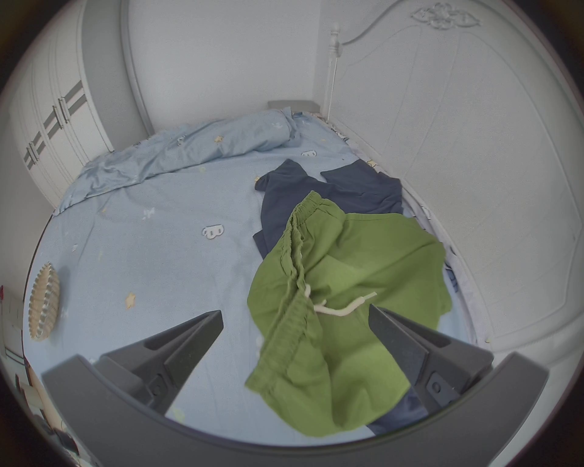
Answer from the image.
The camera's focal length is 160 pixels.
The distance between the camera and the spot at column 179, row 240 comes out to 30.9 cm.
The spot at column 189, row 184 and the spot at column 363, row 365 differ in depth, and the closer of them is the spot at column 363, row 365.
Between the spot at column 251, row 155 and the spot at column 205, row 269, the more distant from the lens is the spot at column 251, row 155.
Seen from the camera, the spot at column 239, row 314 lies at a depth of 23.3 cm.
